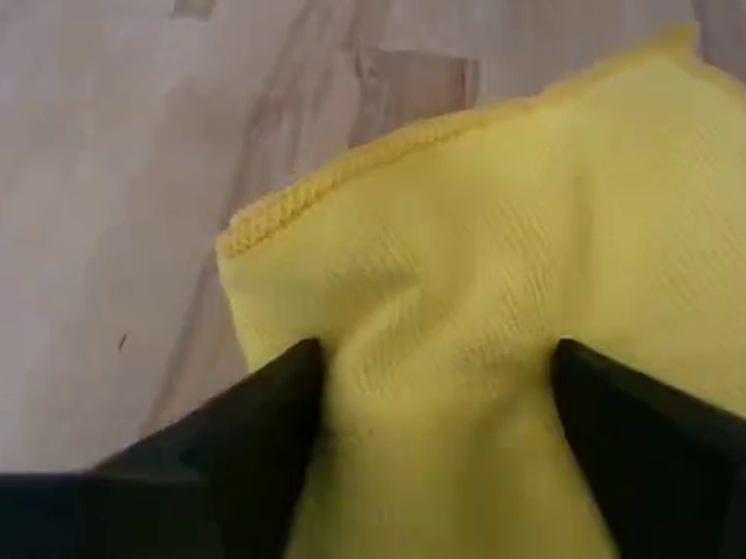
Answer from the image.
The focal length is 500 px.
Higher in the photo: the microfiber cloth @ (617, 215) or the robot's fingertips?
The microfiber cloth @ (617, 215).
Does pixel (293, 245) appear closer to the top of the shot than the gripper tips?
Yes.
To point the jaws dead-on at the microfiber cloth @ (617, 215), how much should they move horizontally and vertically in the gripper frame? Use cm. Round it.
Right: 4 cm, up: 3 cm.
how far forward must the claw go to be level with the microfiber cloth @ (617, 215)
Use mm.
17 mm.
